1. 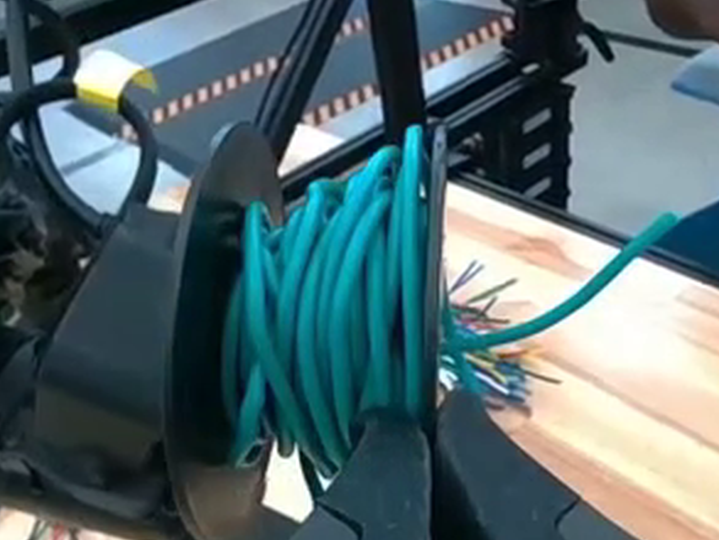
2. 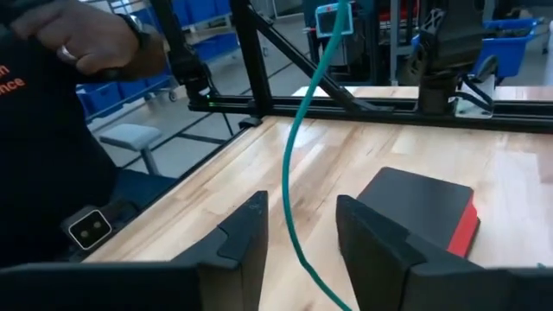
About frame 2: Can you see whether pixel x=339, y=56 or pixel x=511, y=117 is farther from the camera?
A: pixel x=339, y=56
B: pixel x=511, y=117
A
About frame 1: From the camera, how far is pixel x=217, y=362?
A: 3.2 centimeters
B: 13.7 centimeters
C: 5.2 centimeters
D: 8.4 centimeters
B
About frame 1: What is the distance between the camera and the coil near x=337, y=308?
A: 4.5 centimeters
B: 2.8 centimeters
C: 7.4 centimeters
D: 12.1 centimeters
D
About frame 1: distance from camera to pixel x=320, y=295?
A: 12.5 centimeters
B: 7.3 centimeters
A
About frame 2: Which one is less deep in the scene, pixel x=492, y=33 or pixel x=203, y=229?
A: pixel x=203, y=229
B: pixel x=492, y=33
A
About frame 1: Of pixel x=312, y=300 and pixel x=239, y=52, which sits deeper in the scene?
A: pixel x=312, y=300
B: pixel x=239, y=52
B
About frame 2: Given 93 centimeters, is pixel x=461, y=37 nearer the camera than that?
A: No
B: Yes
B
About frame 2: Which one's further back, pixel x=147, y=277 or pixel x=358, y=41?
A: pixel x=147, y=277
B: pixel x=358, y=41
B
